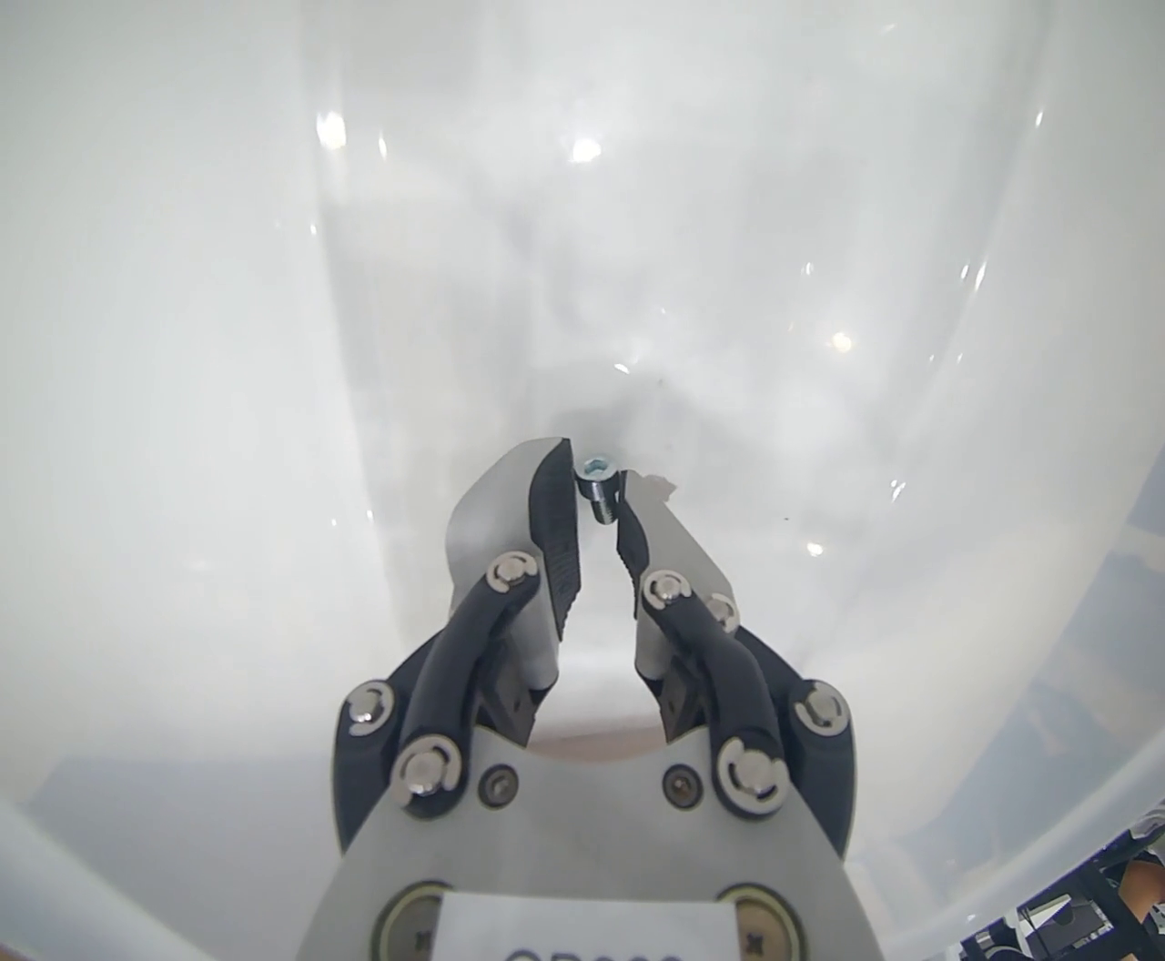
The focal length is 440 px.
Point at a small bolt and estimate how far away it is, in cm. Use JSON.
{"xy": [597, 490], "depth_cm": 12.7}
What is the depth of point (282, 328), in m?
0.10
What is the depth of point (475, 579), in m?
0.10
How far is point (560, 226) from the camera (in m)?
0.10
